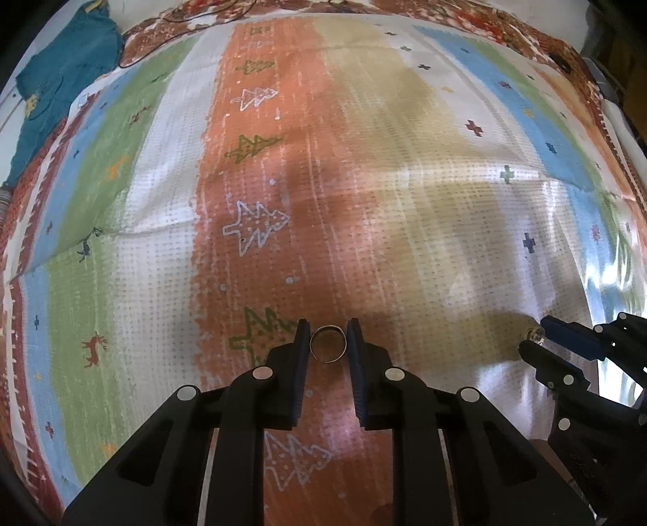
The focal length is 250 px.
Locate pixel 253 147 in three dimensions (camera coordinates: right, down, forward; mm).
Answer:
(-53, -86, 158)

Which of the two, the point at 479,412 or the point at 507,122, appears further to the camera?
the point at 507,122

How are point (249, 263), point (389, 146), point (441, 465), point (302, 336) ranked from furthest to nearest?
point (389, 146) → point (249, 263) → point (302, 336) → point (441, 465)

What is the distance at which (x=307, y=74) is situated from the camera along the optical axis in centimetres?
18.8

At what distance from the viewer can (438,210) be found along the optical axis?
0.145 metres

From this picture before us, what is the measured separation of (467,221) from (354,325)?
10.3cm

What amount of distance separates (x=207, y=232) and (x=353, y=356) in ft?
0.360

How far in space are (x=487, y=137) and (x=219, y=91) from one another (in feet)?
0.833

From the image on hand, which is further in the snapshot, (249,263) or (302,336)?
(249,263)

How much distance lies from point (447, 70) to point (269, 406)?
1.155ft

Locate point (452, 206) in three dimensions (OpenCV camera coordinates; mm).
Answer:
(81, -39, 145)

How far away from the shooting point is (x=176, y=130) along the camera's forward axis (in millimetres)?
164

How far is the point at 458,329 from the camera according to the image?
0.126 meters

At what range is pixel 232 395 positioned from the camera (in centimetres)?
6.1

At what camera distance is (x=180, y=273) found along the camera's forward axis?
0.129 meters

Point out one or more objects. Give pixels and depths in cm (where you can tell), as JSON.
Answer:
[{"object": "teal garment", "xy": [60, 81]}, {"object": "striped cloth", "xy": [364, 162], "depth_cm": 15.3}, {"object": "thin metal ring", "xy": [328, 343]}]

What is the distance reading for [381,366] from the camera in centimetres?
8.1

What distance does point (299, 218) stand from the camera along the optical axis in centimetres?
14.3
